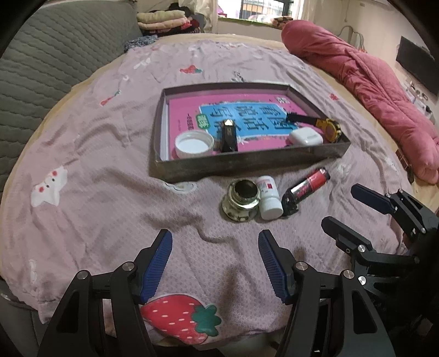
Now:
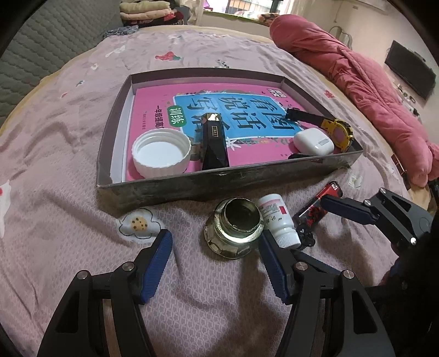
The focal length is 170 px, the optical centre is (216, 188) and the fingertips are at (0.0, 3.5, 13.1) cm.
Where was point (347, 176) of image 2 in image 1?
[335, 164]
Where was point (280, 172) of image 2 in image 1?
[277, 158]
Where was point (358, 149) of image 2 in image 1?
[345, 142]
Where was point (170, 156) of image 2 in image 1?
[200, 147]
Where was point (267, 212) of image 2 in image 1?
[259, 187]
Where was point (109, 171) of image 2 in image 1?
[160, 155]
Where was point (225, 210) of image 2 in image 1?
[234, 187]
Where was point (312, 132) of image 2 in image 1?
[304, 130]
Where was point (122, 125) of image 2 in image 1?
[163, 127]
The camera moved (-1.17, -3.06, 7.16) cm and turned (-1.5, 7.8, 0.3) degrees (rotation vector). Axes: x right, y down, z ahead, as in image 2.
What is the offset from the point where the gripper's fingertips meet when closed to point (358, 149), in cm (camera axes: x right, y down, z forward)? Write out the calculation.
Same point in image 1: (345, 142)
Lens distortion: too large to triangulate
Depth by eye ≈ 17.7 cm
Right of the camera ≈ 20.5 cm
Down from the camera ≈ -5.5 cm
From the fingertips = (right, down, depth) − fingertips = (20.5, -5.5, 17.7) − (0.0, 3.5, 13.1) = (20.5, -9.0, 4.6) cm
Between the fingers? no
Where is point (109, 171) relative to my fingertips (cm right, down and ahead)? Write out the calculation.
Same point in image 1: (160, 155)
Lens distortion: too large to triangulate
Depth by eye ≈ 11.4 cm
Right of the camera ≈ -8.4 cm
Down from the camera ≈ -1.3 cm
From the fingertips = (right, down, depth) − fingertips = (-8.4, -1.3, 11.4) − (0.0, 3.5, 13.1) = (-8.4, -4.8, -1.7) cm
Between the fingers? no
